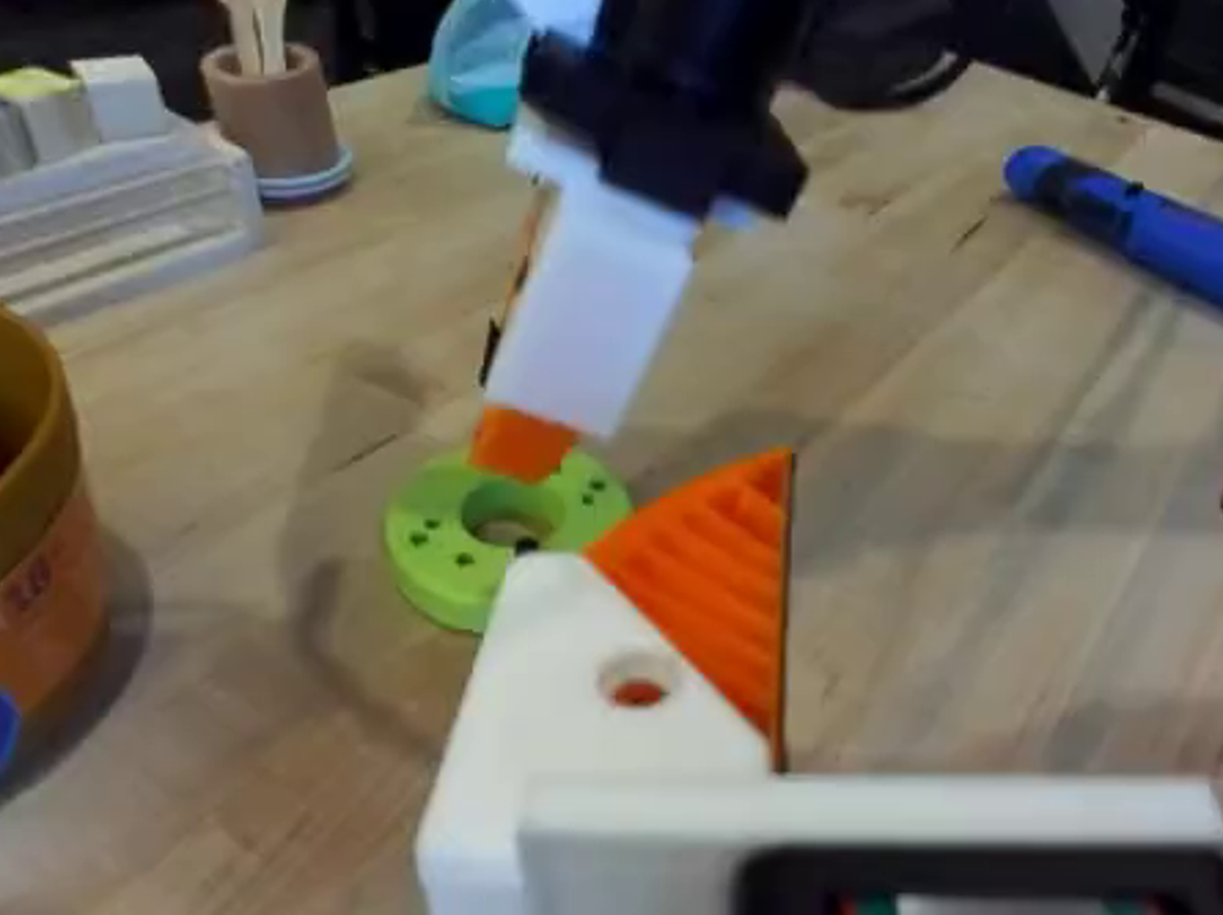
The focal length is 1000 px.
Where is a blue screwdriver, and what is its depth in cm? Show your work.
Location: (1155, 223)
Edges: (1142, 267), (1175, 201)
Span in the image = √((1175 - 1142)² + (267 - 201)²) = 74 px
Actual span ≈ 4.4 cm
Distance from the camera = focal length × actual span / span in the image = 1000 × 4.4 / 74 = 59.5 cm
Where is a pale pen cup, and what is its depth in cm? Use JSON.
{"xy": [270, 97], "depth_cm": 52.5}
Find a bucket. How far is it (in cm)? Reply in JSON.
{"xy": [1, 614], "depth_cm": 25.1}
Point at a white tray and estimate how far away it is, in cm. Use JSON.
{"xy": [56, 188], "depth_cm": 45.2}
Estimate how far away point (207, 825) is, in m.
0.282
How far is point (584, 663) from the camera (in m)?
0.110
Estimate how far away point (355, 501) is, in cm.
38.8
